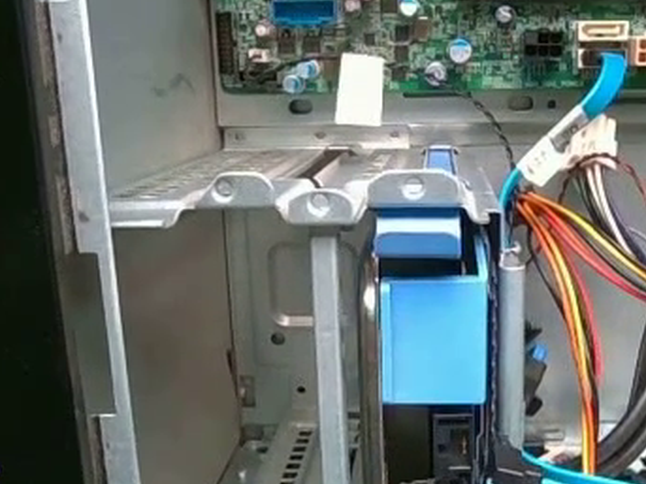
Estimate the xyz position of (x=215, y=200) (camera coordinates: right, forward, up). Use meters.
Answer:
(-0.020, 0.145, 0.008)

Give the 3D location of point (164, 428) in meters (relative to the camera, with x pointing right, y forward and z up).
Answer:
(-0.047, 0.228, -0.056)

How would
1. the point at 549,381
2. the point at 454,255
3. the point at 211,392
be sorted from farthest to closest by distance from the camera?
the point at 549,381, the point at 211,392, the point at 454,255

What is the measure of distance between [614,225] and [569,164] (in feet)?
0.097

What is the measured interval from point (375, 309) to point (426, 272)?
0.016 m

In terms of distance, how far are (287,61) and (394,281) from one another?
0.502 ft

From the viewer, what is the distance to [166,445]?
22.7 cm

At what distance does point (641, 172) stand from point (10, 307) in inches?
9.17

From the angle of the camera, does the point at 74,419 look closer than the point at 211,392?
Yes

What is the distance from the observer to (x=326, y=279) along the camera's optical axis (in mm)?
151

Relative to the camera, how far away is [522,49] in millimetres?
261

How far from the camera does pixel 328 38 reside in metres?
0.273

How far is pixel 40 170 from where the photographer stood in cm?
13.4

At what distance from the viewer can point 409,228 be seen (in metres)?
0.140

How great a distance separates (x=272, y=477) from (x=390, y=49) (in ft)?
0.526

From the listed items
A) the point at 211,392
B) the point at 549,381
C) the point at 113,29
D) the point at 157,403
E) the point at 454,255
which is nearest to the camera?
the point at 454,255

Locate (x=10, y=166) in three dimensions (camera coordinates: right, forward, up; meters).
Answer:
(-0.053, 0.133, 0.013)

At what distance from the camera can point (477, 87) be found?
26.9 centimetres

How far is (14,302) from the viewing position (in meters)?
0.139

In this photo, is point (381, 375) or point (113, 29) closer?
point (381, 375)

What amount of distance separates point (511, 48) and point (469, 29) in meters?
0.016

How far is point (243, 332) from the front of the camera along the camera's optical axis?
0.319 m

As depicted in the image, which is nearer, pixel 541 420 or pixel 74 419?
pixel 74 419
